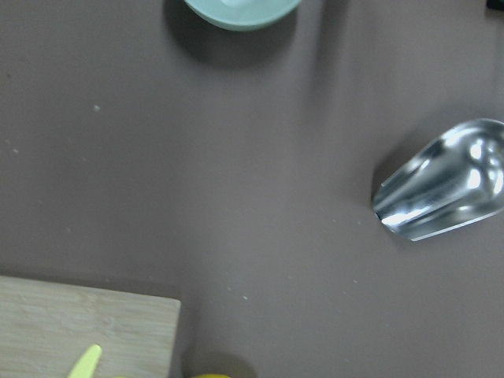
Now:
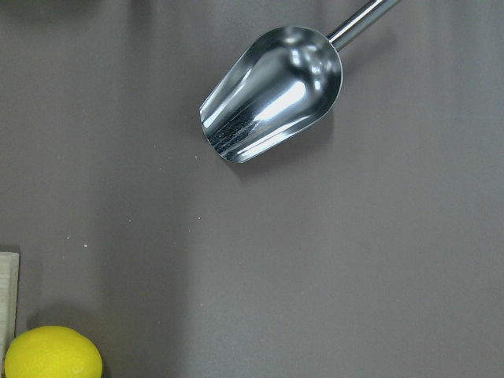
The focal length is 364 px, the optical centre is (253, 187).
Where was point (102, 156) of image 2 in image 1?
[269, 213]
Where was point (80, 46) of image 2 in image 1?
[258, 98]
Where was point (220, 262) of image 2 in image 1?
[369, 325]
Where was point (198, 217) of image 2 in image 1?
[354, 281]
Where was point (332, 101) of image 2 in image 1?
out of view
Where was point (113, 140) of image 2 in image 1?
[282, 199]
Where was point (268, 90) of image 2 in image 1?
[447, 174]
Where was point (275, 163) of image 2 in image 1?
[430, 237]
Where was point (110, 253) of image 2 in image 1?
[267, 307]
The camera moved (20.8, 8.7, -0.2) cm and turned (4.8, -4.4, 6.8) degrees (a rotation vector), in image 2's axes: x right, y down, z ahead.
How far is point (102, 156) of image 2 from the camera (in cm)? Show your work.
In image 1: (269, 213)
Lens distortion: small
Corrected for the turn = (269, 213) rotated by (-4.8, 4.4, -6.8) degrees = (302, 240)
Shift in x = 302 - 102 = 200 px
Pixels from centre = 302 - 253 = 49 px
Depth = (focal length × move right - pixels from centre × move ahead) / shift = (364 × 20.8 - 49 × (-0.2)) / 200 = (7571.2 - (-9.8)) / 200 = 7581 / 200 = 37.9 cm
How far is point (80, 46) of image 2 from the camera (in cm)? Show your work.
In image 1: (258, 98)
Lens distortion: small
Corrected for the turn = (258, 98) rotated by (-4.8, 4.4, -6.8) degrees = (277, 128)
Shift in x = 277 - 80 = 197 px
Pixels from centre = 277 - 253 = 24 px
Depth = (focal length × move right - pixels from centre × move ahead) / shift = (364 × 20.8 - 24 × (-0.2)) / 197 = (7571.2 - (-4.8)) / 197 = 7576 / 197 = 38.5 cm
